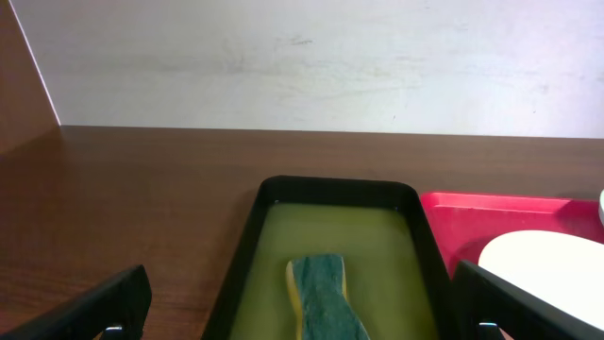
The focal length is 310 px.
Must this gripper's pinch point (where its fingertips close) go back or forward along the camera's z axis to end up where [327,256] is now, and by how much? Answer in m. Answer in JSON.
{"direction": "forward", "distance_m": 0.189}

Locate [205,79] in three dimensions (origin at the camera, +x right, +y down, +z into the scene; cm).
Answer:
(-19.0, -17.6, 59.5)

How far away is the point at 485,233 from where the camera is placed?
35.7cm

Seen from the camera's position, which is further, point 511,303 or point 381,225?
point 381,225

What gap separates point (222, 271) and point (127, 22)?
19.70 inches

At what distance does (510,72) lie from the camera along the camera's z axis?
1.796 feet

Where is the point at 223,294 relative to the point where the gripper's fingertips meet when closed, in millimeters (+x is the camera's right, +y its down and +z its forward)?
(-61, 62, 142)

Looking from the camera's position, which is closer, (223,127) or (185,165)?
(185,165)

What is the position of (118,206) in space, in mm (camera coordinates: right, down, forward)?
(-243, 47, 400)

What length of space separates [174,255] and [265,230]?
0.331 ft

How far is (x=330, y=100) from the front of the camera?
1.961 ft

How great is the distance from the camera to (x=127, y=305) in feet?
0.274

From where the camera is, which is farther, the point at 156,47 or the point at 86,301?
the point at 156,47

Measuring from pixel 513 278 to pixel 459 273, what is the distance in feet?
0.883

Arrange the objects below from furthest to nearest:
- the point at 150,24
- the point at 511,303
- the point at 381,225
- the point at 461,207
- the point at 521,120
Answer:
the point at 521,120, the point at 150,24, the point at 461,207, the point at 381,225, the point at 511,303

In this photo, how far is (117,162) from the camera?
1.658 feet

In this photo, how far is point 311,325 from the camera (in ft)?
0.744

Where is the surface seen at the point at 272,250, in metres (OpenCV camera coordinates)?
(-0.033, 0.086, 0.328)

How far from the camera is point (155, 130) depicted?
0.631 metres

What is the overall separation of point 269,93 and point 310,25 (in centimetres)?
14.3

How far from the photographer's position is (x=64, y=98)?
634 millimetres

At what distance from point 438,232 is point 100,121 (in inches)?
27.12

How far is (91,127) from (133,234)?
420mm

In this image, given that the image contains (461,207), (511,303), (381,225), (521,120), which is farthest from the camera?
(521,120)

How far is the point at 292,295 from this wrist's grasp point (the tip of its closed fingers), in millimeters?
193

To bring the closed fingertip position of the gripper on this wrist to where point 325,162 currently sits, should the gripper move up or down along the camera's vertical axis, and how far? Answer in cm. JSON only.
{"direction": "up", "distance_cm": 4.6}

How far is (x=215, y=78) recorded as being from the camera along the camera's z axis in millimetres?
592
